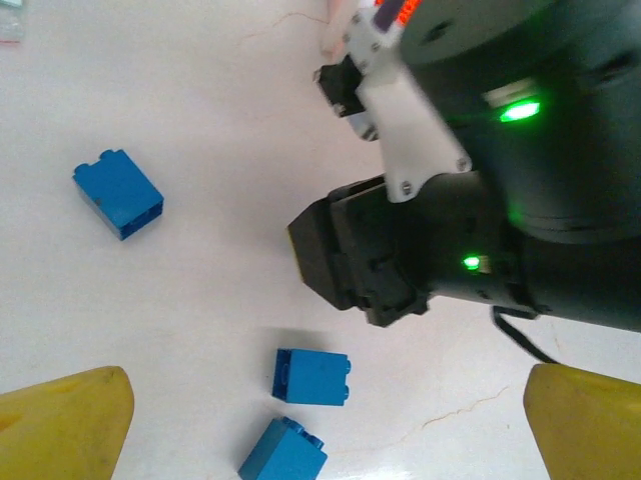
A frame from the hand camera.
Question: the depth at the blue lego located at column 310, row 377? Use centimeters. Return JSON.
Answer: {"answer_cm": 24}

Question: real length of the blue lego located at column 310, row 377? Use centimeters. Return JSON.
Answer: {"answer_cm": 5}

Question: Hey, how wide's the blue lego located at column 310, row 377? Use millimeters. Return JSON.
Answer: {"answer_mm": 31}

